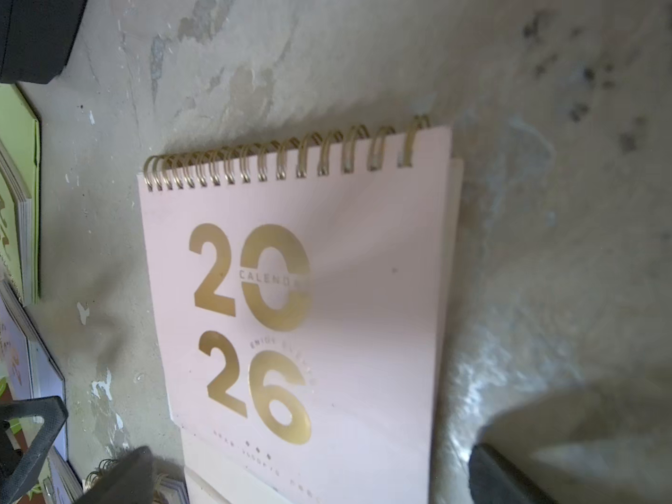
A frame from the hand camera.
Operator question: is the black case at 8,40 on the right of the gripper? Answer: No
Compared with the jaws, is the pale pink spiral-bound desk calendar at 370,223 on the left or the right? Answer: Confirmed: right.
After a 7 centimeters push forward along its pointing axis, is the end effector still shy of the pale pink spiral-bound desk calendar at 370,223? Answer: No
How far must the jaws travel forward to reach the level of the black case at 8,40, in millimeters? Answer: 156 millimeters from the fingertips.
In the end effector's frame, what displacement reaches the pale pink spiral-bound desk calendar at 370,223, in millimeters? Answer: It's 17 millimeters right, 60 millimeters up and 30 millimeters forward in the gripper's frame.
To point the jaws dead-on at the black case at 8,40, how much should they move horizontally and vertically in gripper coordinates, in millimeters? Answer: To center the black case at 8,40 on the tool axis, the gripper moves 175 millimeters left and 123 millimeters up.
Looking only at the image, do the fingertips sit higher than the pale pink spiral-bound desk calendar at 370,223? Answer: No.
